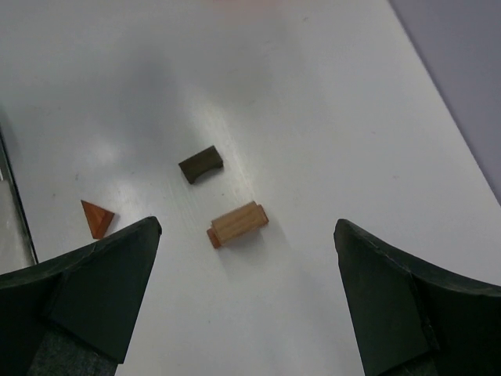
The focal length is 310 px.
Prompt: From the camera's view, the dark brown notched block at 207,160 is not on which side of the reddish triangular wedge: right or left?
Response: left

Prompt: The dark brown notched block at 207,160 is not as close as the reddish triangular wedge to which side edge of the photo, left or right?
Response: left

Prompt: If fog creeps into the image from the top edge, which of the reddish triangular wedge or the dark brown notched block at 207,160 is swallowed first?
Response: the dark brown notched block

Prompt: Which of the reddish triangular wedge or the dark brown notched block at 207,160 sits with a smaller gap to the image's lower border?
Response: the reddish triangular wedge

